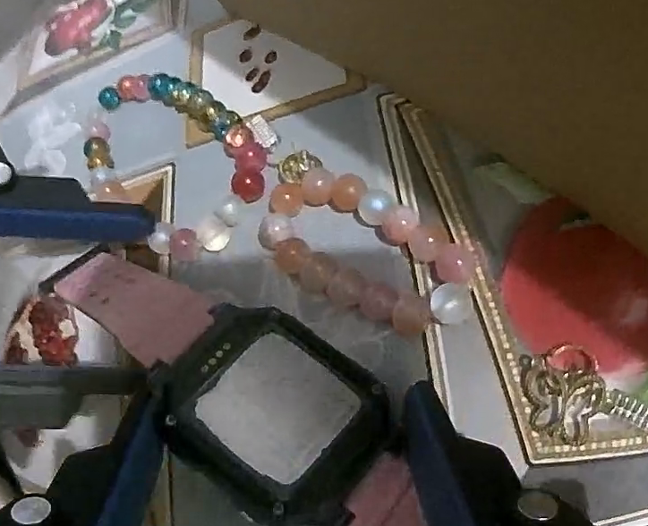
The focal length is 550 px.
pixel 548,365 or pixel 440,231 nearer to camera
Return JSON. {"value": "pixel 548,365"}
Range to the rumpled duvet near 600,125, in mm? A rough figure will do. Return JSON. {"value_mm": null}
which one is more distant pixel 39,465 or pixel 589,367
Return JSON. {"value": "pixel 39,465"}
